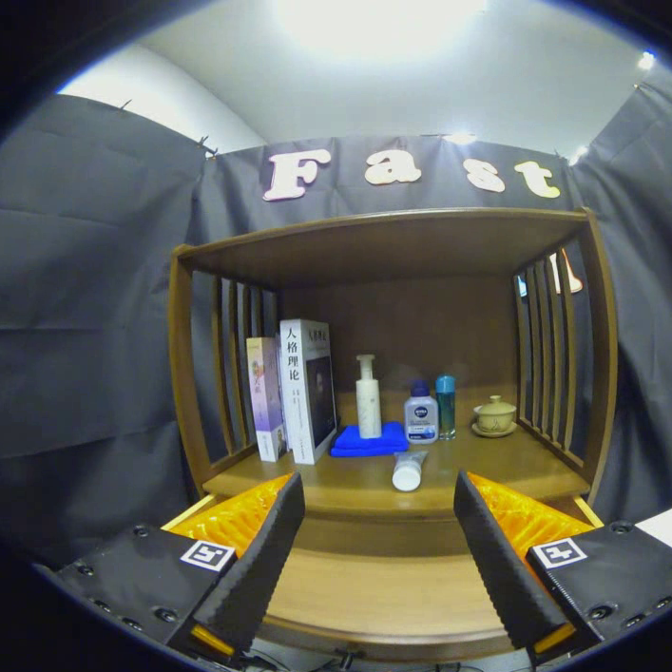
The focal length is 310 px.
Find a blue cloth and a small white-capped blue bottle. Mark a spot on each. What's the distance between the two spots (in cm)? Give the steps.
Blue cloth: pixel (391, 443), depth ≈ 52.1 cm
Small white-capped blue bottle: pixel (420, 405), depth ≈ 55.8 cm
Offset in the image plane ≈ 8.9 cm
Depth offset = 55.8 − 52.1 = 3.7 cm
Total distance = √(offset in the image plane² + depth offset²) = √(8.9² + 3.7²) = 9.6 cm
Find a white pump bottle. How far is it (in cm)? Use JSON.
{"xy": [365, 386], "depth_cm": 59.3}
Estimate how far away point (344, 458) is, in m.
0.504
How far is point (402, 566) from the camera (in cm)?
32.7
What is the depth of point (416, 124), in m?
1.074
